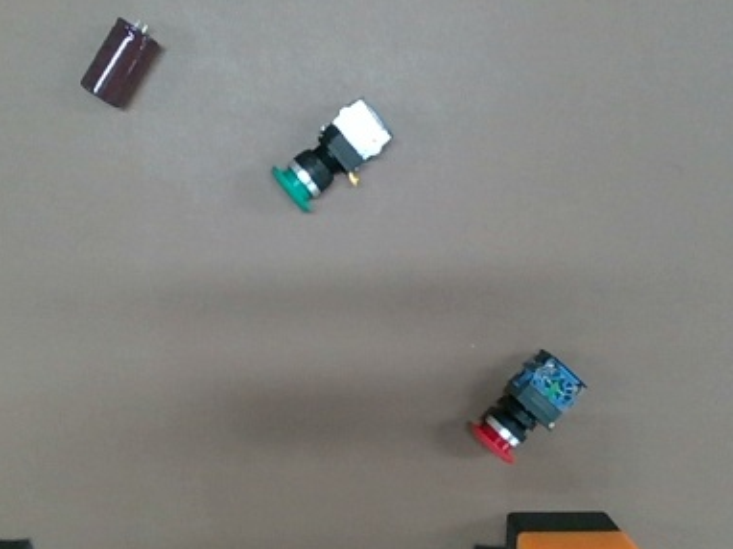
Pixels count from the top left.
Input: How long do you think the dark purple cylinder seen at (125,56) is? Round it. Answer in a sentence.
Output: I'd say 5 cm.
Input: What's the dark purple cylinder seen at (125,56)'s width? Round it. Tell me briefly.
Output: Approximately 3 cm.
